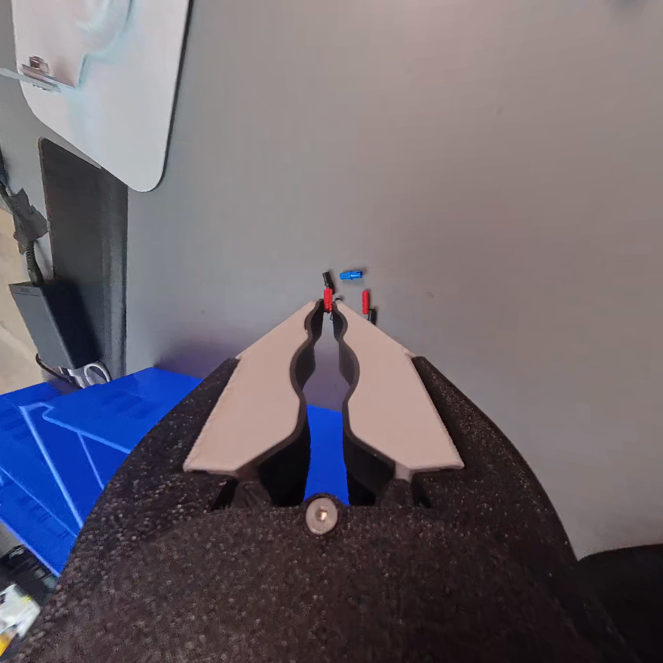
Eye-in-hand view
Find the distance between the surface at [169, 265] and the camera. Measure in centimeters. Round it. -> 25 cm
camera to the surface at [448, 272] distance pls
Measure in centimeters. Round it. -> 17 cm
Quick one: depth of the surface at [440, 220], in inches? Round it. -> 6 in
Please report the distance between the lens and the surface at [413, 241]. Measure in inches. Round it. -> 7 in
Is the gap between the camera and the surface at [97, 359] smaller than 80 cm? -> Yes
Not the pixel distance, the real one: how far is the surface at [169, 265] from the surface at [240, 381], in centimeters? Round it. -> 22 cm
